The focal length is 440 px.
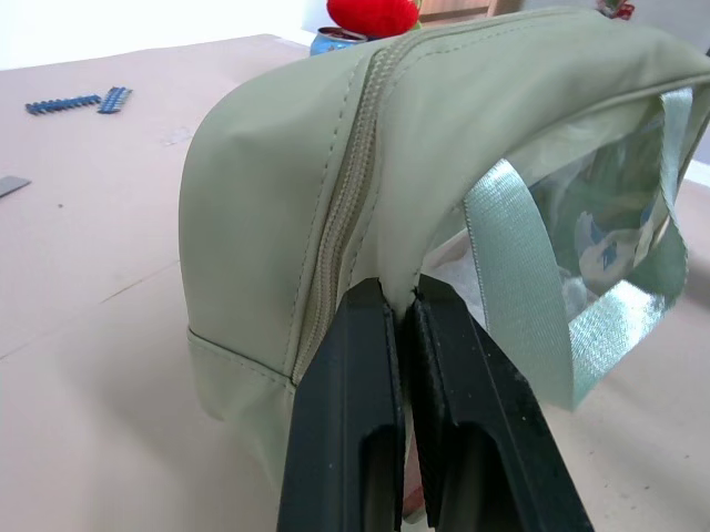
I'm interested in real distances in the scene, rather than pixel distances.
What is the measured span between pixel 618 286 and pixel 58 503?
240 mm

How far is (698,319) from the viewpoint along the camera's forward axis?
0.310 metres

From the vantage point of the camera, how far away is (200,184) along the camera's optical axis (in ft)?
0.400

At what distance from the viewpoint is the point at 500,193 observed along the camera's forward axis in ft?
0.362

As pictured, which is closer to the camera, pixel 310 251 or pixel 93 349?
pixel 310 251

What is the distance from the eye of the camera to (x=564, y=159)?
144 mm

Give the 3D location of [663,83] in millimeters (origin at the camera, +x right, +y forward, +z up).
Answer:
(113, 158, 68)

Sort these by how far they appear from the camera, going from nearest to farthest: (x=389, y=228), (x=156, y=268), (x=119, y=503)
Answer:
(x=389, y=228) < (x=119, y=503) < (x=156, y=268)

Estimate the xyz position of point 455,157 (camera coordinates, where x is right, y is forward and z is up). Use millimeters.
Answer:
(20, 87, 22)

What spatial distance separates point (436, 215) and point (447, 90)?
0.032 m

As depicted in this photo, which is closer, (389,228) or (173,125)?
(389,228)

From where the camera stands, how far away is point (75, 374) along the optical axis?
0.662 feet

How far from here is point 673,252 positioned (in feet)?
0.650

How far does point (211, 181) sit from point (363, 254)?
5.0cm

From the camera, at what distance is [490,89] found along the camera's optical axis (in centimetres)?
10.0

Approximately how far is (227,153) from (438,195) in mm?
61

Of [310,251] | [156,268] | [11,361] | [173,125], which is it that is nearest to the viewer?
[310,251]

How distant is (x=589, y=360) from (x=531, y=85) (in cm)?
10.4

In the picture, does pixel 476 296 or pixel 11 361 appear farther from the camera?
pixel 11 361

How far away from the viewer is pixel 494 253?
0.116m

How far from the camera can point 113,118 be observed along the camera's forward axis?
41.2 centimetres

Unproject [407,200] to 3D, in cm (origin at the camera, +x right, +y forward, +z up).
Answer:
(1.0, 8.6, 1.3)

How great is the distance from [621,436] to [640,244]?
10.1cm
